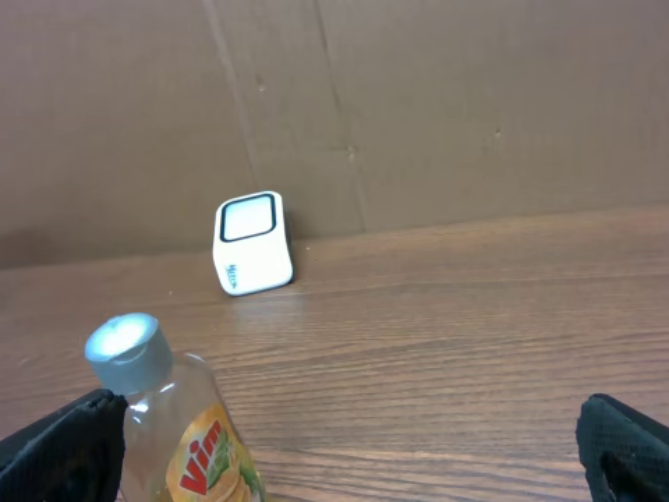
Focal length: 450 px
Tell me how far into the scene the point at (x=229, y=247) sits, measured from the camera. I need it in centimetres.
55.1 centimetres.

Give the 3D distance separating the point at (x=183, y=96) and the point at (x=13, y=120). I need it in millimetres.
317 millimetres.

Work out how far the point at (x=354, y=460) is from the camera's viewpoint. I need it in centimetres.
30.6 centimetres.

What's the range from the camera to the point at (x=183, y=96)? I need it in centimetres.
64.0 centimetres.

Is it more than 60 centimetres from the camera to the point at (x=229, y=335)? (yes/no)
No.

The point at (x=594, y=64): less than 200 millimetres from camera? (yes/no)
No.

